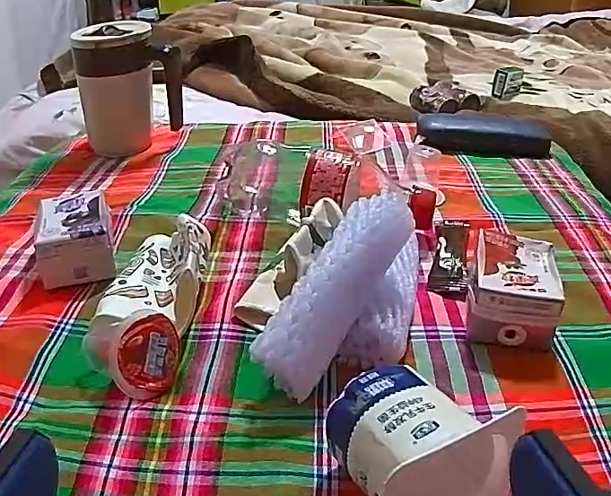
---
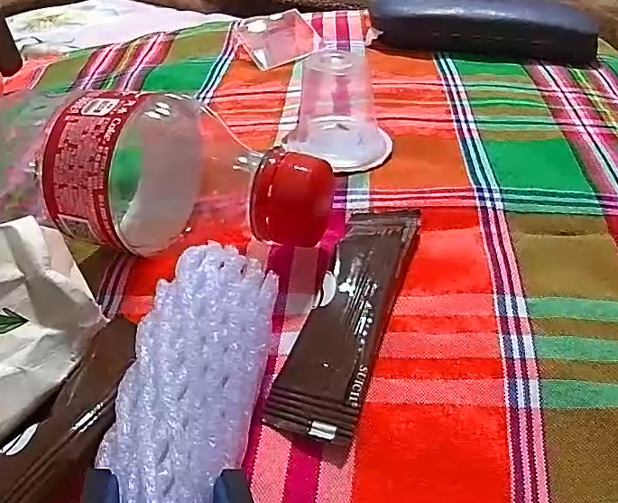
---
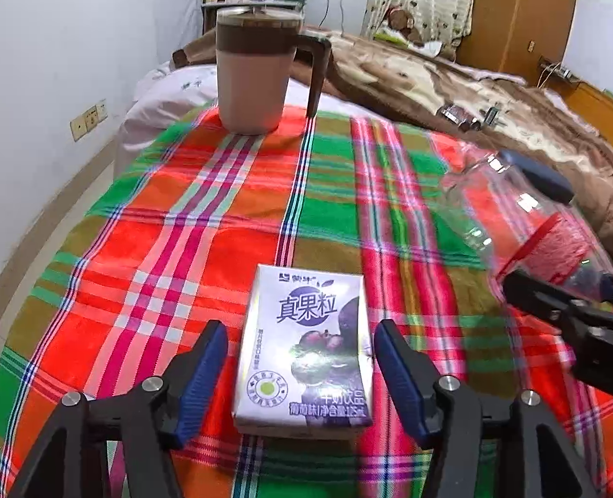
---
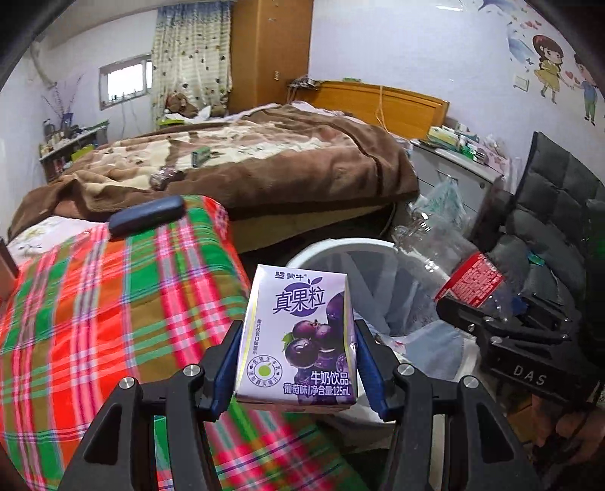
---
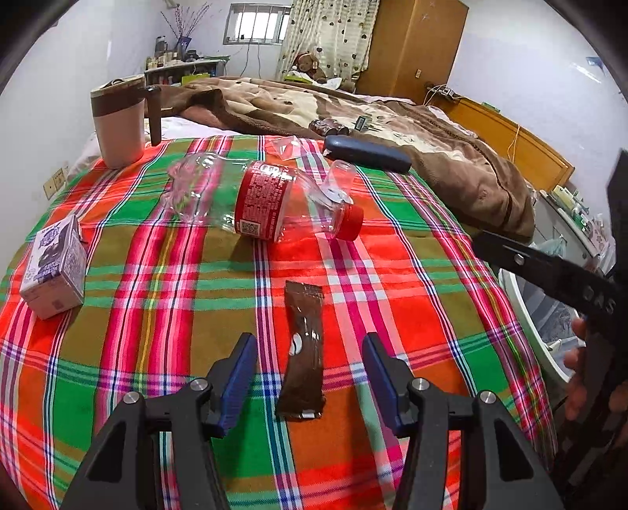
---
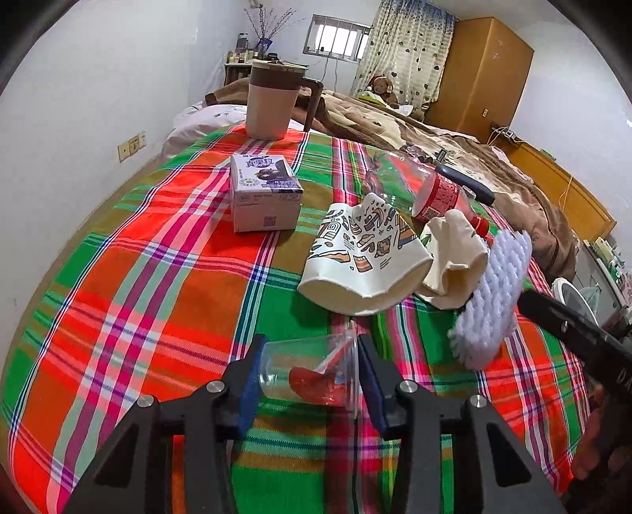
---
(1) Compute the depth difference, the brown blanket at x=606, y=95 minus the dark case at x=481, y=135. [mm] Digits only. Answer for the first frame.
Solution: 508
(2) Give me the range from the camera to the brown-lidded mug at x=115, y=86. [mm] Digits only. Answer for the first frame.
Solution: 516
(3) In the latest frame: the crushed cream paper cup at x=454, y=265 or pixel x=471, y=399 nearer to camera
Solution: pixel x=471, y=399
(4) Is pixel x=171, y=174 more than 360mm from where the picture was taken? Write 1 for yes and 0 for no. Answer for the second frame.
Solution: 0
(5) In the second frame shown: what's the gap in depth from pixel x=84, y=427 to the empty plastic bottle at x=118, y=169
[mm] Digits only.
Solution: 40
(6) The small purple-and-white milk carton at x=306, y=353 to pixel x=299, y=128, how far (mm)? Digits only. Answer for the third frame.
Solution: 269
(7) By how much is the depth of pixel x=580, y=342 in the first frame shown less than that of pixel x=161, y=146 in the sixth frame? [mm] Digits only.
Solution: 833
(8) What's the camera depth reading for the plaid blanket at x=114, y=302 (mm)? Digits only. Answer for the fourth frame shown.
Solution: 205
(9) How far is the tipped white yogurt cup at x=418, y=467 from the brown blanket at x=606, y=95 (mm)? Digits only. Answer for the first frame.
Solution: 1163
